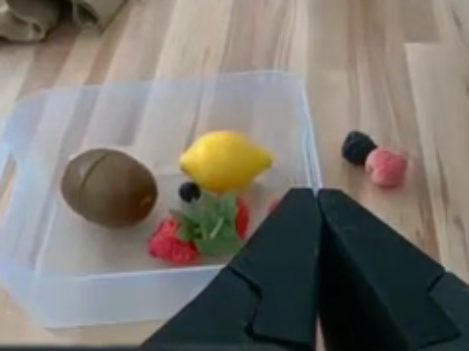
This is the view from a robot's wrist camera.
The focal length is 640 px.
1. Planning a pinch grasp: is the brown kiwi narrower than the 0.09 m finger gap? Yes or no?
Yes.
2. What's the yellow lemon's width, in metres? No need to be exact.
0.05
